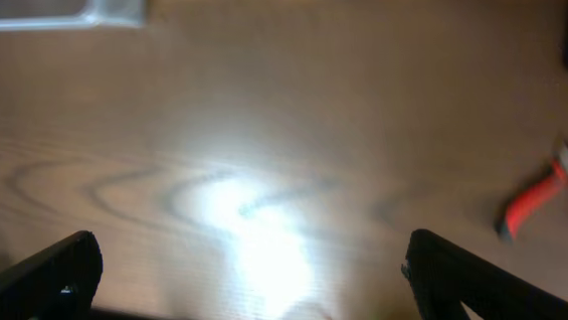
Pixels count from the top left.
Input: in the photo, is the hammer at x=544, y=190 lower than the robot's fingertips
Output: No
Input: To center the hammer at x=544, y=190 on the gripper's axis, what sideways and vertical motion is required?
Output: Right: 27.8 cm; down: 10.0 cm
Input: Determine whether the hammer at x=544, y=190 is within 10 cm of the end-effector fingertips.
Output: No
